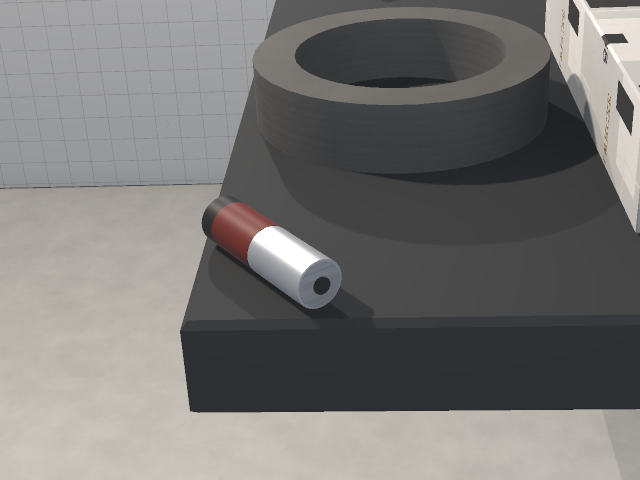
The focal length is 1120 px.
> The spot at column 225, row 21 is how far from the spot at column 580, row 405 in cm?
The actual distance between the spot at column 580, row 405 and the spot at column 225, row 21 is close to 195.0 centimetres.
> What's the distance from my viewpoint to the battery at column 272, row 252 in cm?
The battery at column 272, row 252 sits 29.9 centimetres from the camera.
> Say which is more distant from the camera: the spot at column 402, row 124 or the spot at column 196, row 10.
Comparing how far the spot at column 402, row 124 and the spot at column 196, row 10 are from the camera, the farther is the spot at column 196, row 10.
> What's the range from the camera to the spot at column 287, row 142 in cm?
In camera coordinates, the spot at column 287, row 142 has a depth of 38.3 centimetres.
